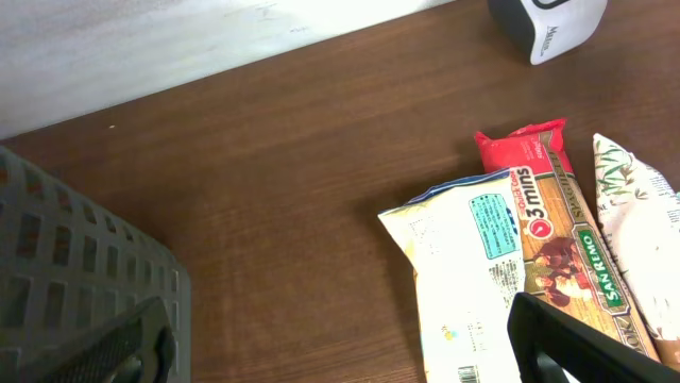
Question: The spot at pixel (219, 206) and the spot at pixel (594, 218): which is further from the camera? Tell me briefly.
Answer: I'd go with the spot at pixel (219, 206).

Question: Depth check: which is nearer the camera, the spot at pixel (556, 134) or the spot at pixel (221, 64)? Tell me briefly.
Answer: Looks like the spot at pixel (556, 134).

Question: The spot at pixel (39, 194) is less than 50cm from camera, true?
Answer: Yes.

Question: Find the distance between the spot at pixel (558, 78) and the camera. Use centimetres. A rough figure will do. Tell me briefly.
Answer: About 42cm.

